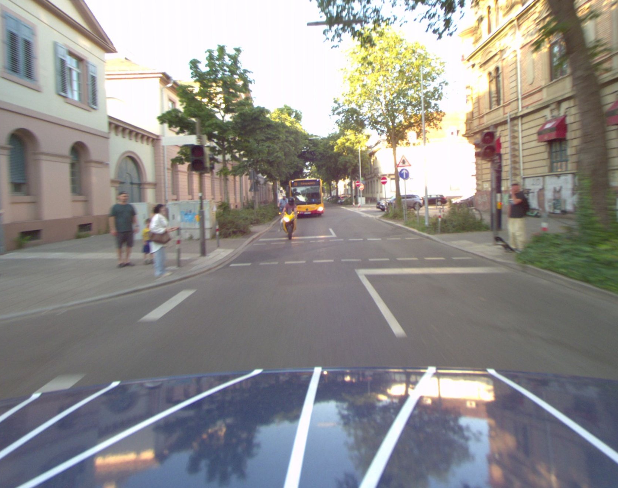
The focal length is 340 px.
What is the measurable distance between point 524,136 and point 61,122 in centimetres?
2023

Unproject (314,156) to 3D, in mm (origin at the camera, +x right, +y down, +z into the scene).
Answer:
(897, -13400, 49841)

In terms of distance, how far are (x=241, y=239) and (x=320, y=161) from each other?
127 feet

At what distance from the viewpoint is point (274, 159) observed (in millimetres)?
22783

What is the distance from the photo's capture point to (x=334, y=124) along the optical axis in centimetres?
2225

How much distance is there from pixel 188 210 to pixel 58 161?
5.00 metres

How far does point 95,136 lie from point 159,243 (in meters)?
10.7

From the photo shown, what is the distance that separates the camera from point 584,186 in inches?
217

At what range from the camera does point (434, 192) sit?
1809 inches

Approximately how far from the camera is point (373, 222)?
2047 centimetres

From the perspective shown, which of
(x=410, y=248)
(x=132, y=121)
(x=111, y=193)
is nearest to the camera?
(x=410, y=248)

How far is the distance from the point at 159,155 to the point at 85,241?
350 inches

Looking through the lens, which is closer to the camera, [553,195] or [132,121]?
[553,195]

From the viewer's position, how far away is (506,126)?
17092 millimetres

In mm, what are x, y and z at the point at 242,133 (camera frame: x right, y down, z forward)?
(-2900, -4850, 14297)

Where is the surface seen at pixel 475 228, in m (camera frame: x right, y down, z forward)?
(6.42, -0.62, 12.74)

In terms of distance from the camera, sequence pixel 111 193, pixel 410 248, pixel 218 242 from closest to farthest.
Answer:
pixel 410 248
pixel 218 242
pixel 111 193

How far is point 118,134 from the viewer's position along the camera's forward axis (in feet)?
55.0

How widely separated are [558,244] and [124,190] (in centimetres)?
1896

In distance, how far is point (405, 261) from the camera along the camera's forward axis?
8677 mm

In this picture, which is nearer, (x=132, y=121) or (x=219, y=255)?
(x=219, y=255)

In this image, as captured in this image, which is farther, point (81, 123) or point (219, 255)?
point (81, 123)

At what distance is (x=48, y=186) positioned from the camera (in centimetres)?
1209
